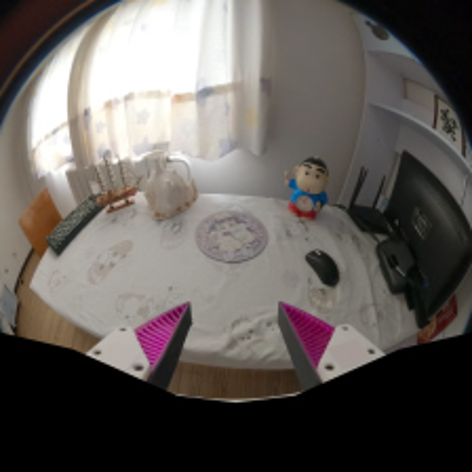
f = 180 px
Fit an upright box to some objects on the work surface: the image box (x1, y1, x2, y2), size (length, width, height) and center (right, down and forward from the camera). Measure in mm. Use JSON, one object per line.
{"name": "black computer mouse", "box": [306, 249, 339, 287], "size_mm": [119, 56, 34], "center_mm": [249, 88, 477]}

